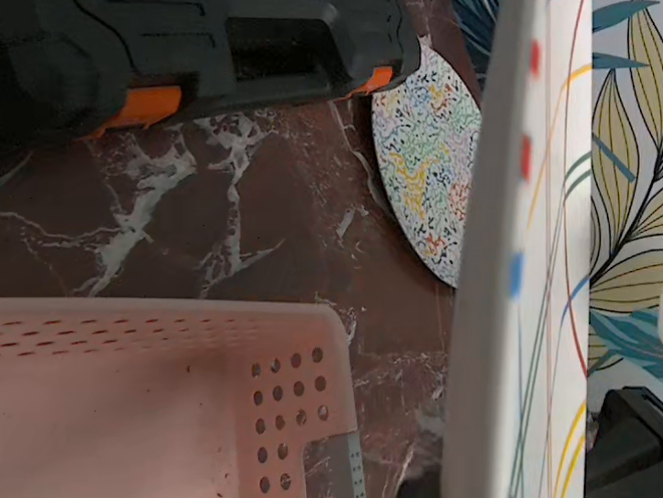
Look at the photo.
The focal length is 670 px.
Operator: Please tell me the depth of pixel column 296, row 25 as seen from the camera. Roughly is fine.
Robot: 47 cm
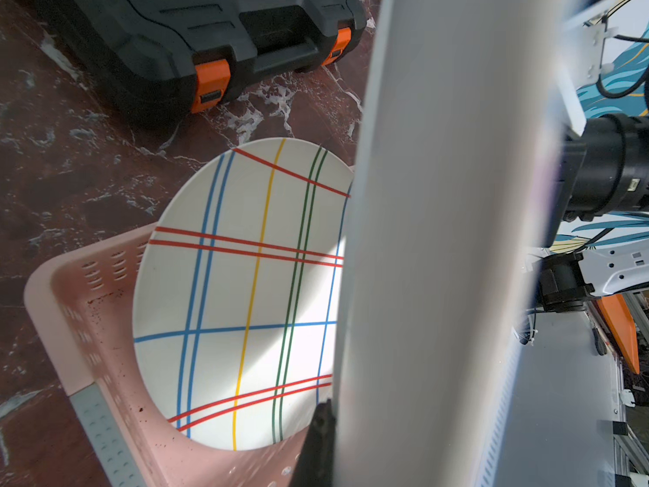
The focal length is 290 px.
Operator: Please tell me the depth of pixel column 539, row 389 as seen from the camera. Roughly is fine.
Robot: 53 cm
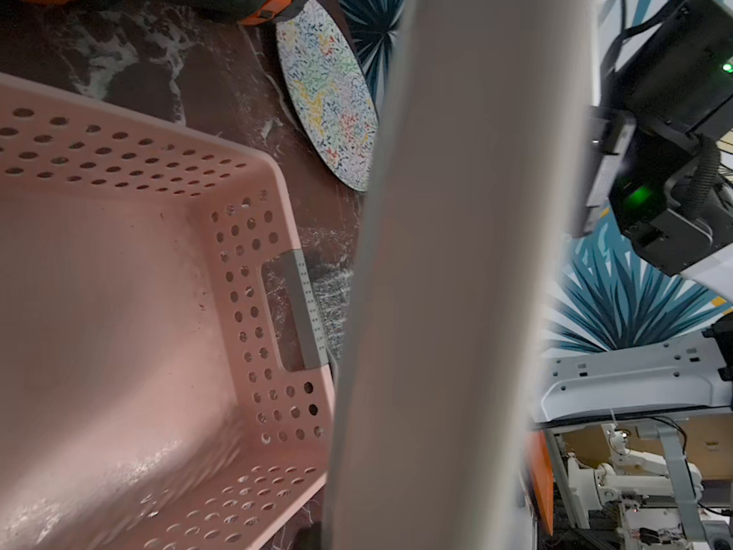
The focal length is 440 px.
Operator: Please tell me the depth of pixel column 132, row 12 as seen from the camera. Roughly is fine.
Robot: 34 cm
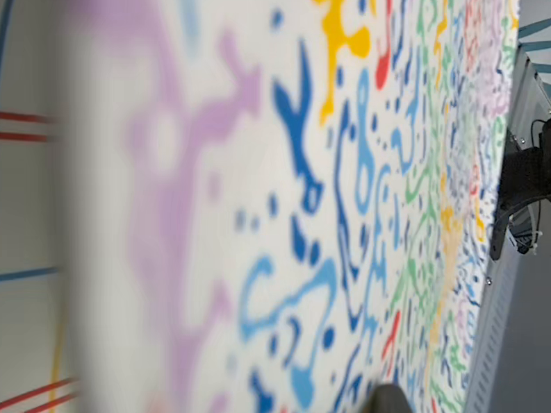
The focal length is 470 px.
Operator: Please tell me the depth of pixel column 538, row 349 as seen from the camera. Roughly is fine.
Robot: 58 cm
